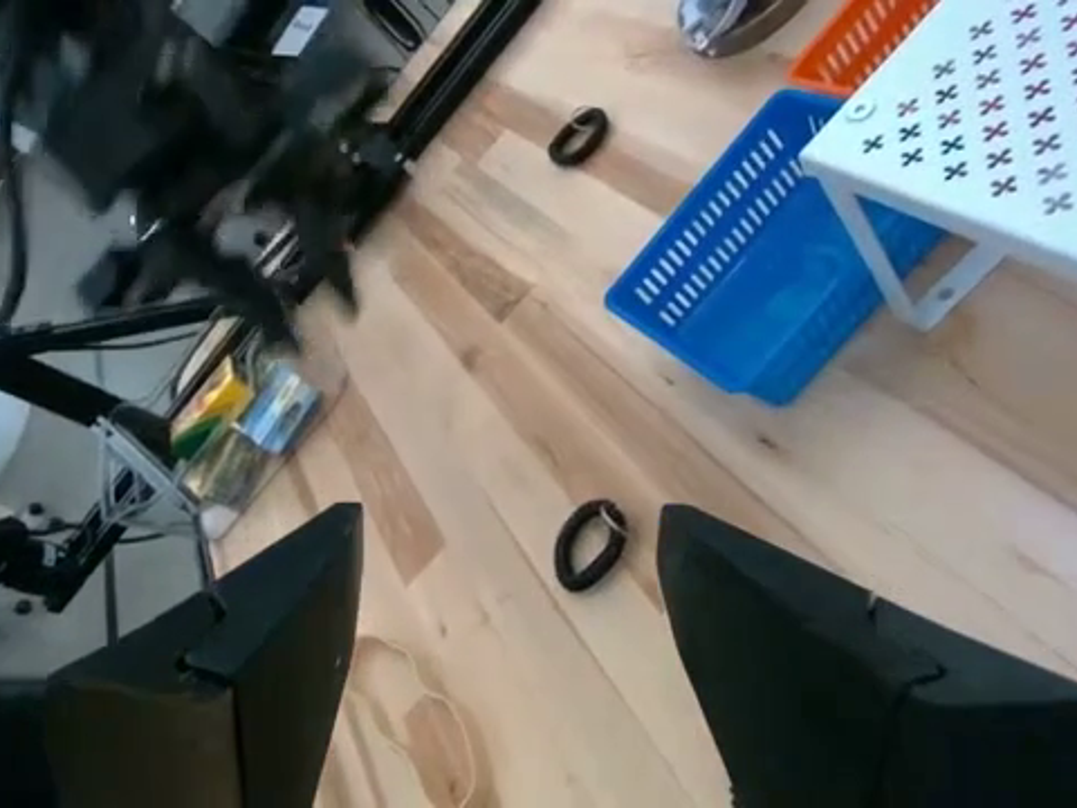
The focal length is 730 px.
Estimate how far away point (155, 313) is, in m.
0.76
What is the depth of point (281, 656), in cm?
6.9
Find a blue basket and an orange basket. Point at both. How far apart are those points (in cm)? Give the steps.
Blue basket: at (748, 292), depth ≈ 42.7 cm
Orange basket: at (824, 66), depth ≈ 40.3 cm
Gap across the image ≈ 12.8 cm
Depth gap = 42.7 − 40.3 = 2.4 cm
Straight-line distance = √(gap across the image² + depth gap²) = √(12.8² + 2.4²) = 13.0 cm
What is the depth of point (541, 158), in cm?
62.4
